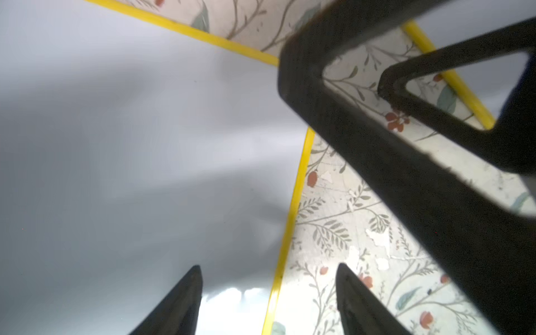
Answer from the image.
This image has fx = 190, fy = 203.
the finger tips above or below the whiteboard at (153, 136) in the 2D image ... Below
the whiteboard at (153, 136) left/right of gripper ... Left
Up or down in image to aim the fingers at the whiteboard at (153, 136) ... Up
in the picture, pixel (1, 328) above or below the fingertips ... Below
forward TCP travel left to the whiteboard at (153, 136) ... 5.4 cm
